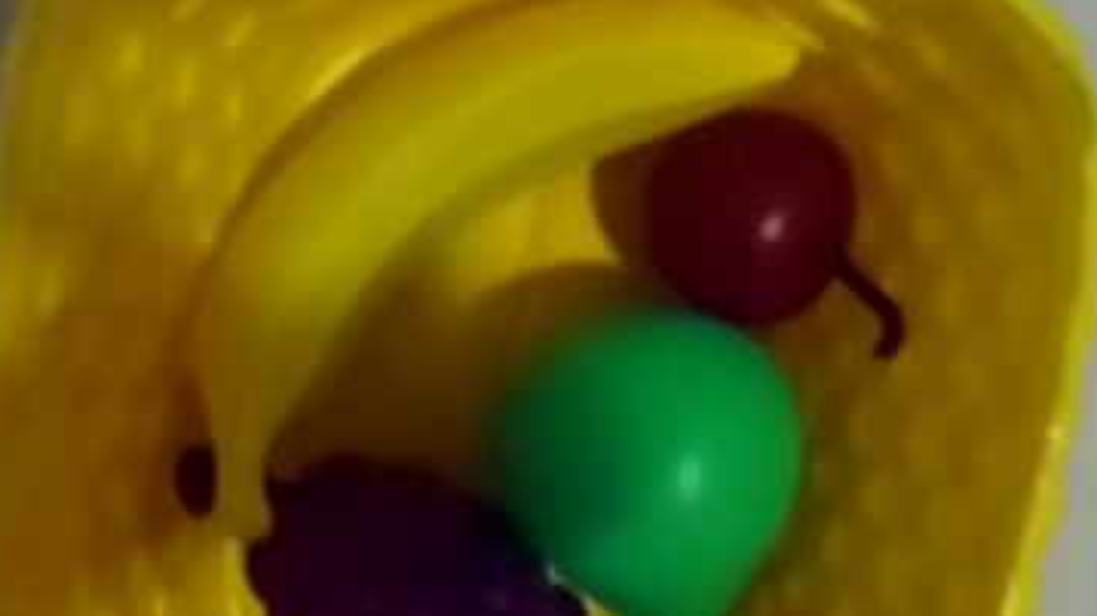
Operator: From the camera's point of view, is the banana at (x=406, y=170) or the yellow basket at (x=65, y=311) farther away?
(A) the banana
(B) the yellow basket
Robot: A
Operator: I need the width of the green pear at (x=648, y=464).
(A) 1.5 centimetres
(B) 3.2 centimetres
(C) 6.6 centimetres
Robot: C
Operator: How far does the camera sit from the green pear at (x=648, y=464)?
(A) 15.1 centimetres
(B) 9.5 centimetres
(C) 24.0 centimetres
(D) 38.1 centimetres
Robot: C
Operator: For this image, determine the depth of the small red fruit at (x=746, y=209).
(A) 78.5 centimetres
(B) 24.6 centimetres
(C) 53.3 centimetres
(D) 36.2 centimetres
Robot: B
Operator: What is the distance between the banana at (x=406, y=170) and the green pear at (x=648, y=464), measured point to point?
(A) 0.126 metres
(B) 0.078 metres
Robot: B
